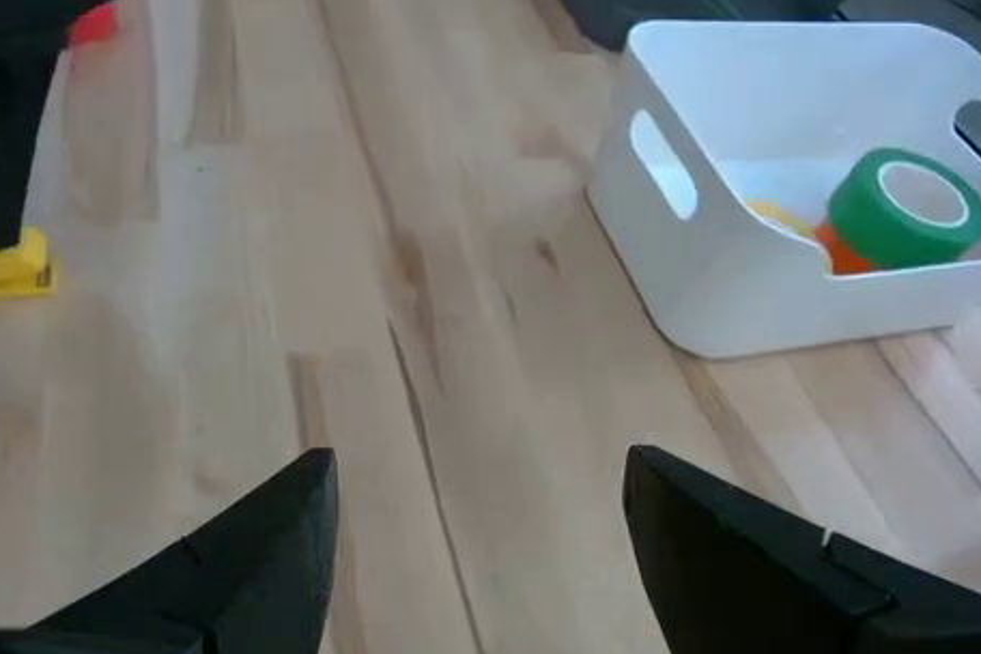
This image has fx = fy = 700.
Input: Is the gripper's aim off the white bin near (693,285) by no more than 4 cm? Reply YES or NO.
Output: NO
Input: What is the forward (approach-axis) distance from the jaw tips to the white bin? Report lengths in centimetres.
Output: 18.1
